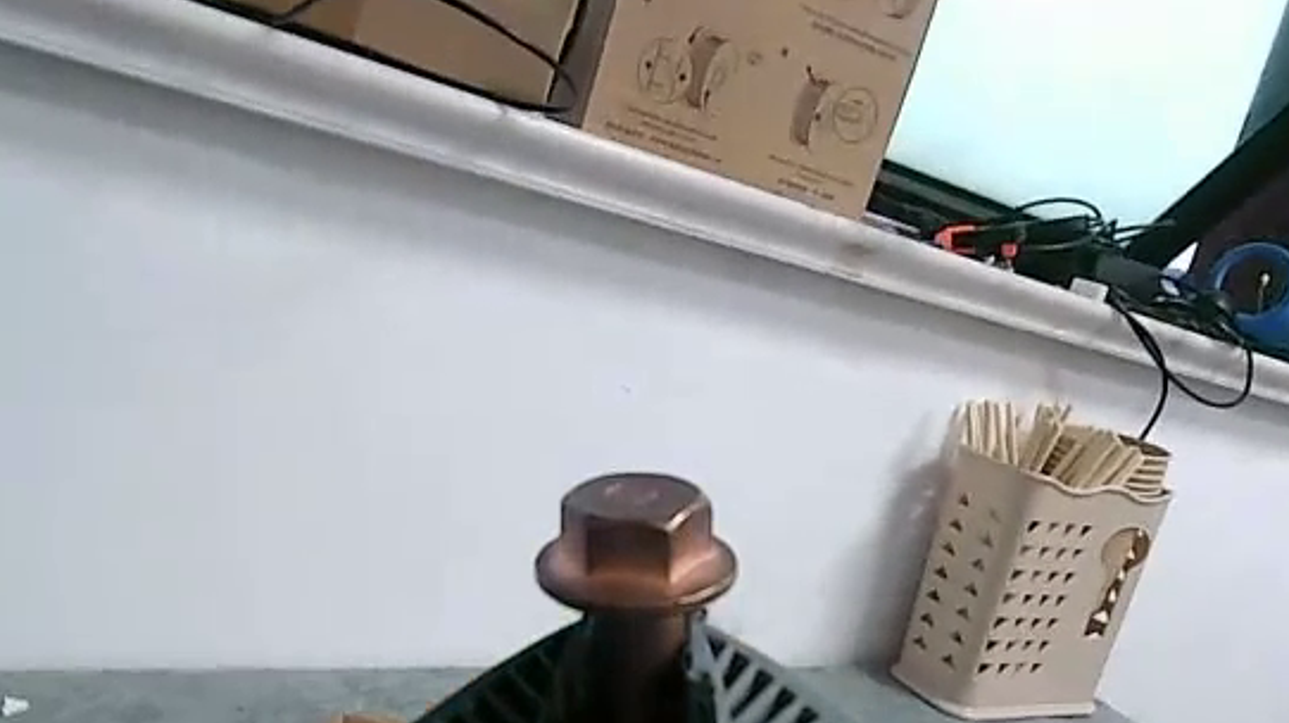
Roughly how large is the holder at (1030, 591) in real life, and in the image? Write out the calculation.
Physical span ≈ 16.1 cm
Edge pixels: (992, 718), (1060, 483)
Span in the image = sqrt((1060 - 992)^2 + (718 - 483)^2) = 245 px
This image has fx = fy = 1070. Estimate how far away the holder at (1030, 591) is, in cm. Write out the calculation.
Distance from the camera = focal length * physical span / span in the image = 1070 * 16.1 / 245 = 70.3 cm
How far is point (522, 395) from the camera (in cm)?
52.7
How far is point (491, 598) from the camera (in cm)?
55.1
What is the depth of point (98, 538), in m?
0.45
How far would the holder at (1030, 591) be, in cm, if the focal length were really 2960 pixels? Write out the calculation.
Distance from the camera = focal length * physical span / span in the image = 2960 * 16.1 / 245 = 194.5 cm
